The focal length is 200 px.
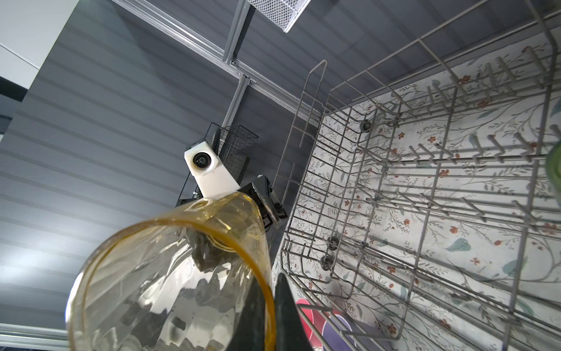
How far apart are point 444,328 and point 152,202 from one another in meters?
0.804

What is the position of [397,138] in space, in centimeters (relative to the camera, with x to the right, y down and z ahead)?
(31.7, -8.0, 49.3)

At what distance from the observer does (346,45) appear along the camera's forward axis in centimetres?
52.4

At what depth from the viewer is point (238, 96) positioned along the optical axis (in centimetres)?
79.9

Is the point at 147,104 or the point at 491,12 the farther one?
the point at 147,104

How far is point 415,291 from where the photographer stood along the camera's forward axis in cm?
34.6

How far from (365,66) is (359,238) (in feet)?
1.455

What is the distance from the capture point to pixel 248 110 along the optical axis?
830 mm

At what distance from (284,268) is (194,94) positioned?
0.698 m

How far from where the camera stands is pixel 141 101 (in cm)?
68.6

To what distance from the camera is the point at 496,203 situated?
29.4cm

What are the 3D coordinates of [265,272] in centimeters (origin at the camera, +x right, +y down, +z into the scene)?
(-0.3, 3.9, 8.3)

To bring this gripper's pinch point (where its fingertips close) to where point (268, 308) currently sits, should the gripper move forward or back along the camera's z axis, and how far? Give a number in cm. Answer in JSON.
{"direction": "back", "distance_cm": 2.2}

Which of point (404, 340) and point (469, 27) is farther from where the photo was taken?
point (469, 27)

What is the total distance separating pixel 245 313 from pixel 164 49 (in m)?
0.878

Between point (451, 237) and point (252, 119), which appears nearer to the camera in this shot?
point (451, 237)

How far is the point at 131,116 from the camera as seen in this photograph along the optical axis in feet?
2.212

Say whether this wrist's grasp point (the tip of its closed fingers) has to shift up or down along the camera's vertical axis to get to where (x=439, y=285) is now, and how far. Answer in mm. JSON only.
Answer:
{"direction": "down", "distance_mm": 121}

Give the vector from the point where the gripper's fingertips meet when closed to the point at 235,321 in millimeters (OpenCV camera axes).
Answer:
(-23, 32, 22)

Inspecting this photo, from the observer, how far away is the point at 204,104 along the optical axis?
2.503 feet

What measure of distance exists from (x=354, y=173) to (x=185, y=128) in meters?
0.610

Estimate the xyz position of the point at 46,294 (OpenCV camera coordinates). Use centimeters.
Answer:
(-69.1, 35.0, 60.1)

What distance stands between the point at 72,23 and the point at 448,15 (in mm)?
1011

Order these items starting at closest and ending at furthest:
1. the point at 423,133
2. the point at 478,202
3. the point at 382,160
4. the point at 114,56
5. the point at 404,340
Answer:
the point at 478,202 < the point at 404,340 < the point at 423,133 < the point at 382,160 < the point at 114,56

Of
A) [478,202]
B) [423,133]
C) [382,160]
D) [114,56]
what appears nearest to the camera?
[478,202]

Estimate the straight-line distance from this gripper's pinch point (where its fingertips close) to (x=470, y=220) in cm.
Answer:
38.8

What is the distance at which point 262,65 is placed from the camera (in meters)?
0.747
